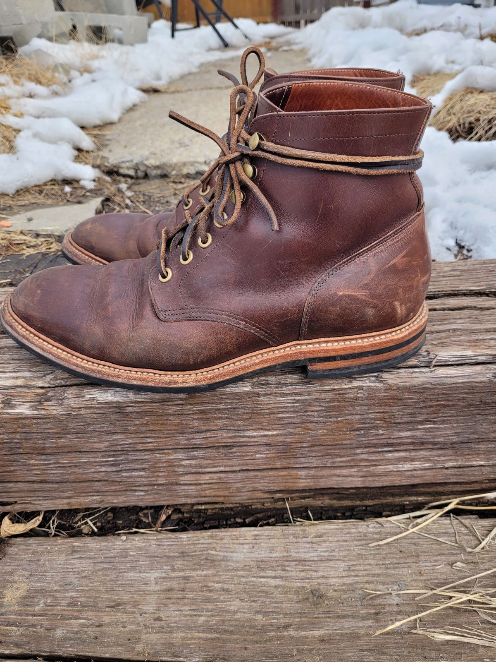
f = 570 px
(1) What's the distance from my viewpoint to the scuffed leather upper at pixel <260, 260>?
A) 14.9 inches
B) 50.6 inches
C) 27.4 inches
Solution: A) 14.9 inches
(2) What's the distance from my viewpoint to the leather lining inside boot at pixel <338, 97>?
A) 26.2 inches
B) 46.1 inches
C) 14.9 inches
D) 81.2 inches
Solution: C) 14.9 inches
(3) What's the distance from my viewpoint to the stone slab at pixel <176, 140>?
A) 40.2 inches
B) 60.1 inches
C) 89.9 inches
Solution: A) 40.2 inches
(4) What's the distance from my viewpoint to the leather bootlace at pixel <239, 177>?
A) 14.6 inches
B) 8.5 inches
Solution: A) 14.6 inches
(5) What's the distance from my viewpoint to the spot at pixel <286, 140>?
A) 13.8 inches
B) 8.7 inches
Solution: A) 13.8 inches
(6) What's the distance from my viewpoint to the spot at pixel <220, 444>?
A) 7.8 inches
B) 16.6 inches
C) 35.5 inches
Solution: B) 16.6 inches
